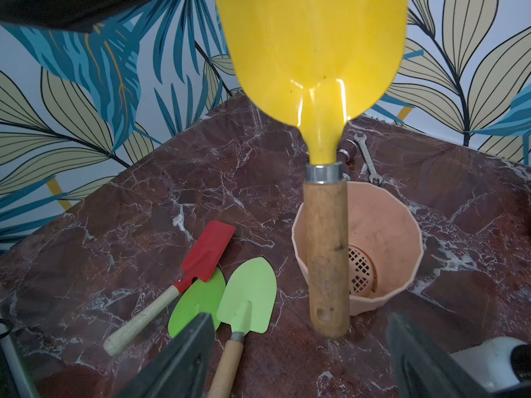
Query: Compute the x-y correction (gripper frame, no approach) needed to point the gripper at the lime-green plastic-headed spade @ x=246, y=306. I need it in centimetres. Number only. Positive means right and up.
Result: [-7.7, -18.5]
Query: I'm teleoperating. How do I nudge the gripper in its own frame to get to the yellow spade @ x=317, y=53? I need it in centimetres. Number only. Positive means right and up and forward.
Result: [0.7, 9.6, 4.8]
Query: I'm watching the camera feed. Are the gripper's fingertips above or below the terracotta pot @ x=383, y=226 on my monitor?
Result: below
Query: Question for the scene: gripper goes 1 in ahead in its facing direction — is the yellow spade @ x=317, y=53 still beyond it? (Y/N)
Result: Y
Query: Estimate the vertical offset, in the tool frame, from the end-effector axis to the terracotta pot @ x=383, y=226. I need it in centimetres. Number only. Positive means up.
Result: -8.2
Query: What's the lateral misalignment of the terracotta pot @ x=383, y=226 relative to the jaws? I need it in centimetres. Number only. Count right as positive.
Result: 11.2
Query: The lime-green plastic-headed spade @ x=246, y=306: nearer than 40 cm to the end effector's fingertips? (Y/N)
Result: Y
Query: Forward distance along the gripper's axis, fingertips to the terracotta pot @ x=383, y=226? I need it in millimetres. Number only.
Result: 193
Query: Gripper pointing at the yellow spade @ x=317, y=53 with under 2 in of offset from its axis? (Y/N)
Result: N
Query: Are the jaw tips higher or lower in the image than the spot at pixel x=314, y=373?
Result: higher
